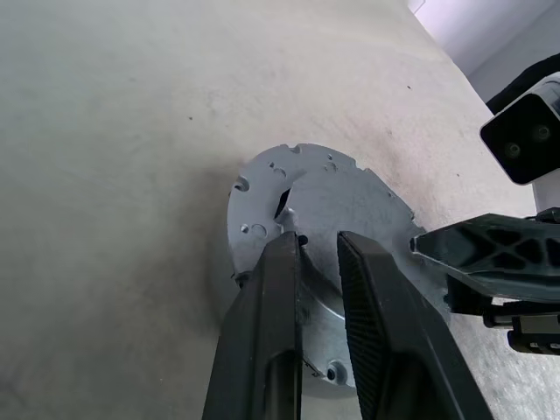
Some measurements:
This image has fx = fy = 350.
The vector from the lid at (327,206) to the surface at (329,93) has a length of six inches.
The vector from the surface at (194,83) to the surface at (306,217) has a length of four inches.
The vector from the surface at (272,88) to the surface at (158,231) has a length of five inches.
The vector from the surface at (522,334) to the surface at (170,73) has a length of eight inches.
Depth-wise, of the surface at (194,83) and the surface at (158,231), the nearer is the surface at (158,231).
